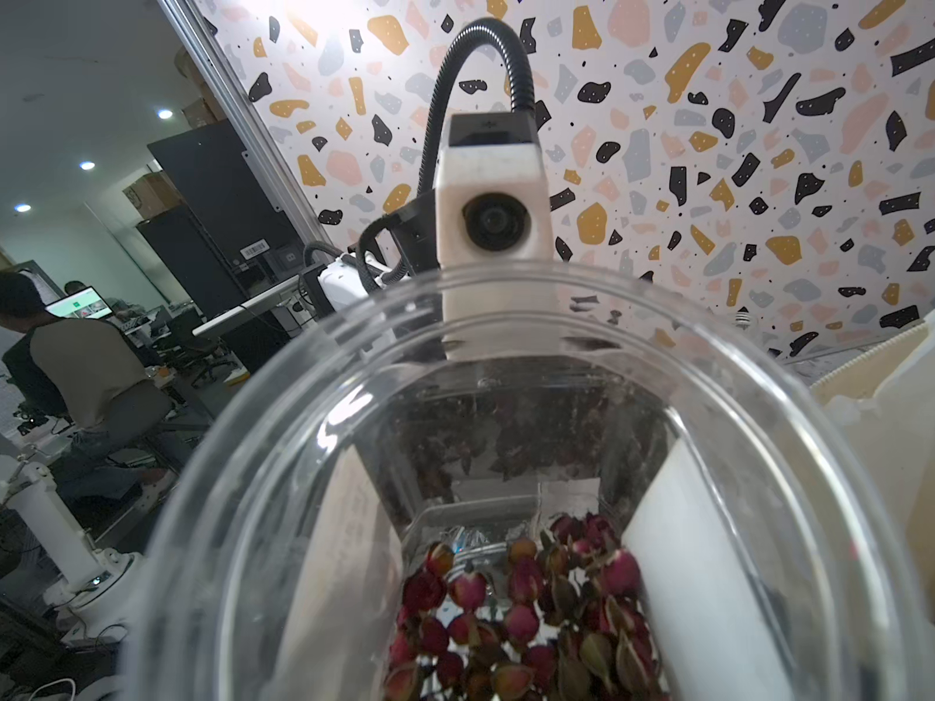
The distance from the camera to the tea at [516, 607] is 10 cm.
